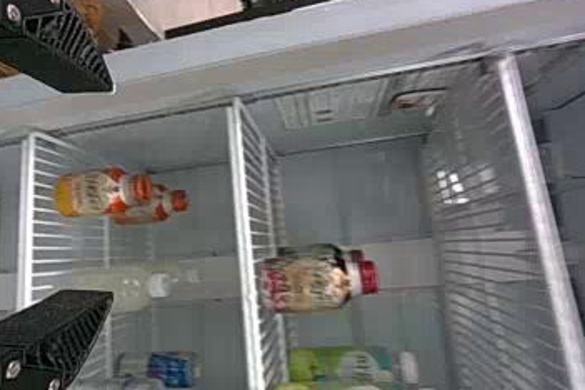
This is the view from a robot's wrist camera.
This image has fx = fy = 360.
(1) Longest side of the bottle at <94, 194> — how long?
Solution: 13cm
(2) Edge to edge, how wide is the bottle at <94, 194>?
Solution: 6cm
